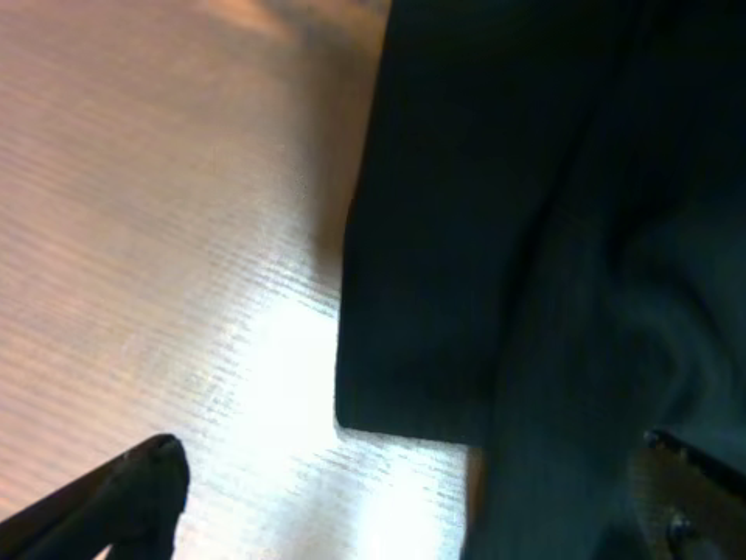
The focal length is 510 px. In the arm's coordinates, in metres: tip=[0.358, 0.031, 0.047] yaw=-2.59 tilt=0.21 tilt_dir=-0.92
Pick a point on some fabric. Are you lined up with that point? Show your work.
Fabric: pixel (627, 231)
Where the gripper would land: (412, 350)
Gap right in the picture ~ 0.058 m
Gap up in the picture ~ 0.037 m
Picture right, in the arm's axes = (cos(yaw), sin(yaw)) = (cos(-2.59), sin(-2.59)) = (-0.852, -0.524)
Picture up, in the arm's axes = (-sin(yaw), cos(yaw)) = (0.524, -0.852)
Move = gap right * picture right + gap up * picture up = 0.058 * (-0.852, -0.524) + 0.037 * (0.524, -0.852) = (-0.030, -0.062) m
Goal = tip + move = (0.358, 0.031) + (-0.030, -0.062) = (0.328, -0.031) m
Distance to move = sqrt((-0.030)**2 + (-0.062)**2) = 0.069 m
Lined up (within 0.02 m)? 0.069 >= 0.02, so no
